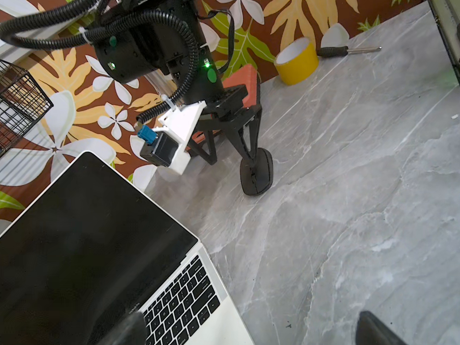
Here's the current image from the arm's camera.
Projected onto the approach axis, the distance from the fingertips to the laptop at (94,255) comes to 204 millimetres.
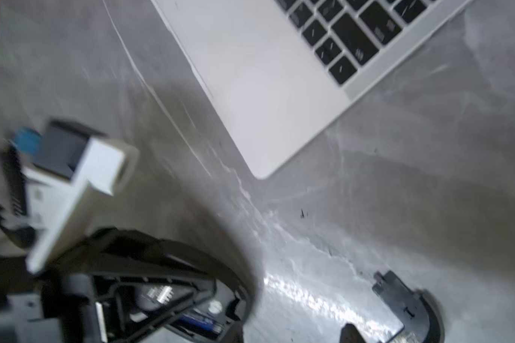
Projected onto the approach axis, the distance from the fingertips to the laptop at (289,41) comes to 172 millimetres.
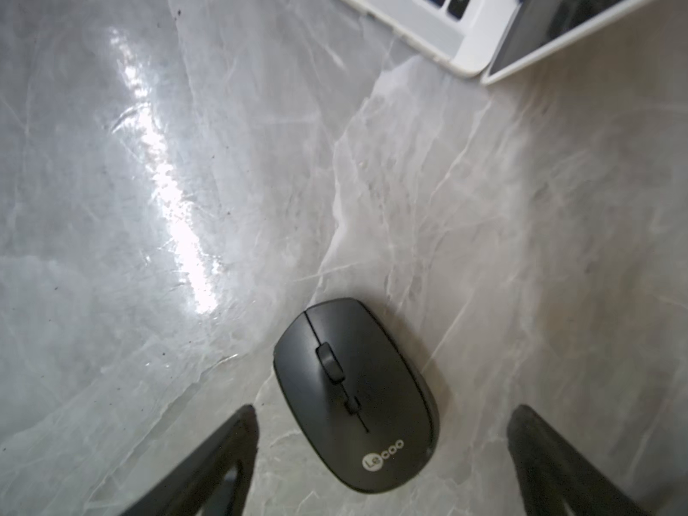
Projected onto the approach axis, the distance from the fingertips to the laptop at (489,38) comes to 89 millimetres.
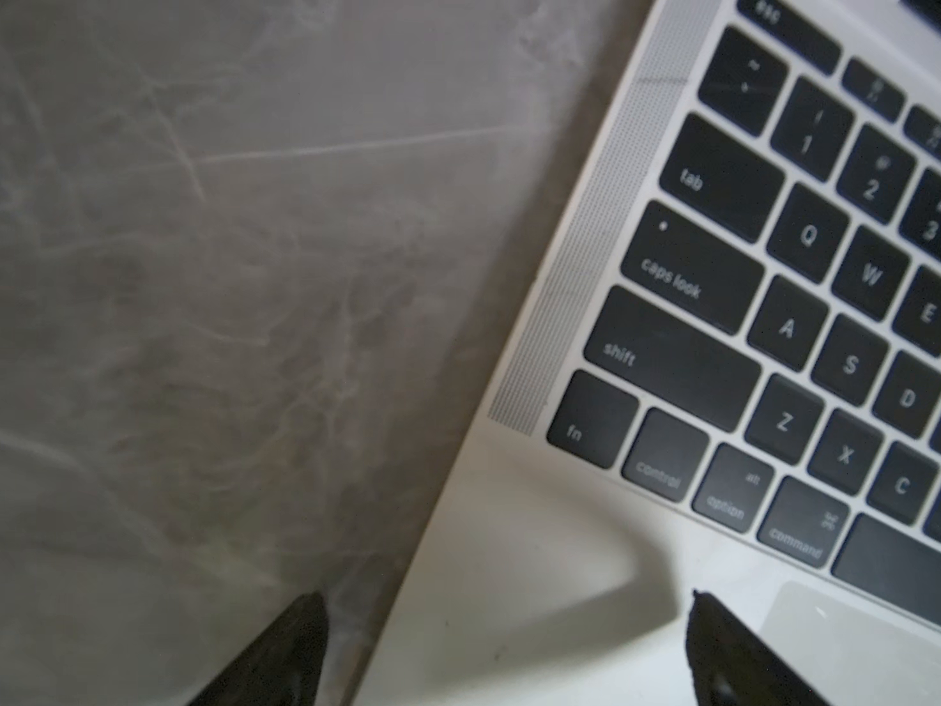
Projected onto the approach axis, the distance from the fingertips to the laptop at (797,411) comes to 24 millimetres.
